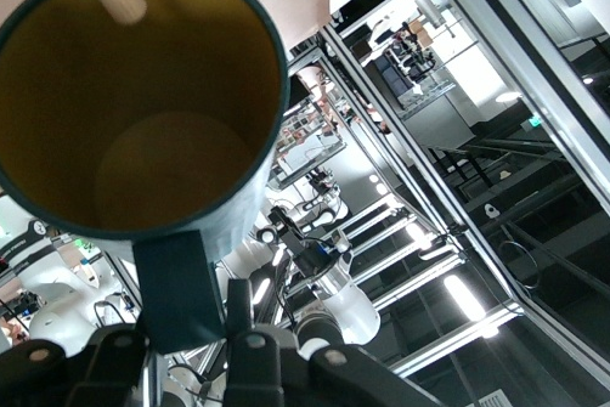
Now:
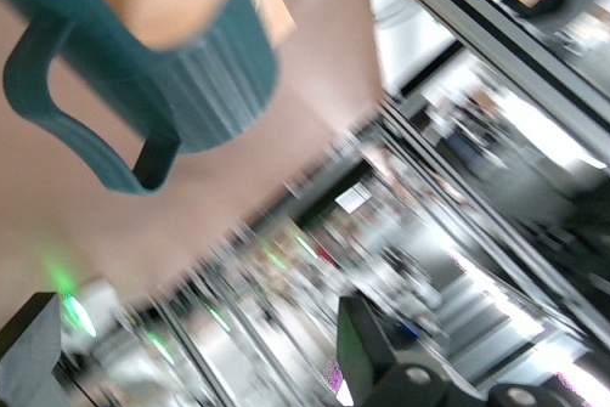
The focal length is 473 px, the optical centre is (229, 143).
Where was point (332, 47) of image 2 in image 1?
out of view
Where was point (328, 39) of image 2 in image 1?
out of view
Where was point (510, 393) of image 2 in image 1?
on the gripper
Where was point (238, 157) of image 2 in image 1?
hidden
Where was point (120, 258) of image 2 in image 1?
hidden
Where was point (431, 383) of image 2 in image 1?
on the gripper
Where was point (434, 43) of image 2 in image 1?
out of view
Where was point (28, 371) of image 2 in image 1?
on the gripper
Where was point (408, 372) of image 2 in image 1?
on the gripper
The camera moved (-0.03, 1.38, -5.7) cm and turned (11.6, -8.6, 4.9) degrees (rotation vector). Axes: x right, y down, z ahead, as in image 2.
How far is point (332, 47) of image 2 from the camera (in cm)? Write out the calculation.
Match in image 1: out of view, so can't triangulate
Depth by eye ≈ 100.0 cm
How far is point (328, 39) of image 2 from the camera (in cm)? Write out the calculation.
Match in image 1: out of view, so can't triangulate
Depth by eye ≈ 95.0 cm
